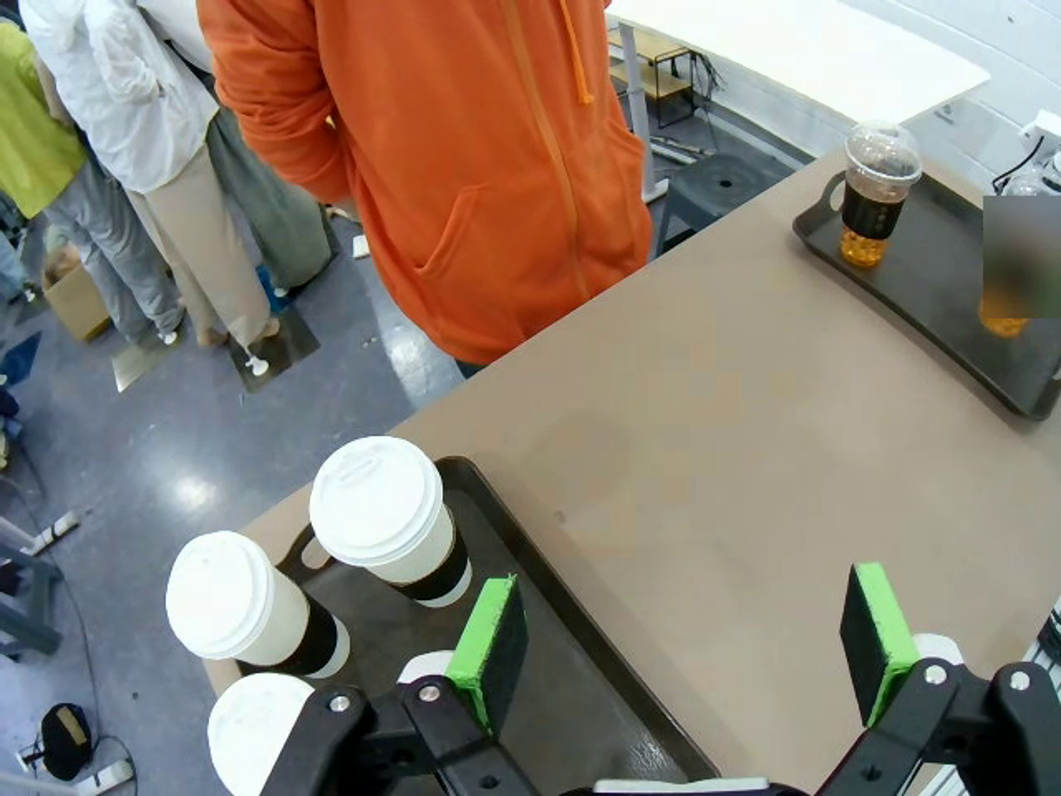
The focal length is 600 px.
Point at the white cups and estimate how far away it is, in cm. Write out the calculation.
Location: (392, 516)
Endpoints: (369, 571), (429, 460)
Span in the image = √((429 - 369)² + (571 - 460)²) = 126 px
Actual span ≈ 8.3 cm
Depth = focal length · actual span / span in the image = 600 · 8.3 / 126 = 39.5 cm
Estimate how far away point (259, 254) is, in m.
2.136
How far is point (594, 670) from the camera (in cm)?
45.4
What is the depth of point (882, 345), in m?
0.580
